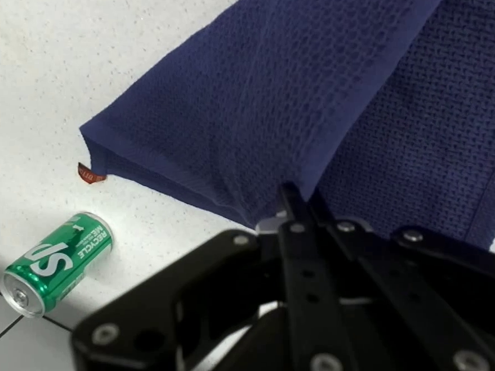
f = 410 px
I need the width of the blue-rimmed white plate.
The camera can't see the blue-rimmed white plate from here.
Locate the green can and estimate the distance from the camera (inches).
(59, 265), 15.1 inches
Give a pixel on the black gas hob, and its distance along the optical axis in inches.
I can't see the black gas hob here.
